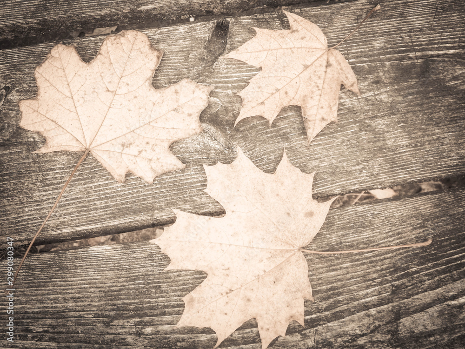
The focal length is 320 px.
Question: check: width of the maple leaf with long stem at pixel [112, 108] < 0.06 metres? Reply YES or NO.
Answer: NO

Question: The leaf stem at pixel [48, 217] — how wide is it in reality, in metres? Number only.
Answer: 0.002

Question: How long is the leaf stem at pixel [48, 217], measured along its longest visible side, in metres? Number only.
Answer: 0.097

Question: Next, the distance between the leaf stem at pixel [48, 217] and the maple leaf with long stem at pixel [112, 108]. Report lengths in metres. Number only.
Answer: 0.079

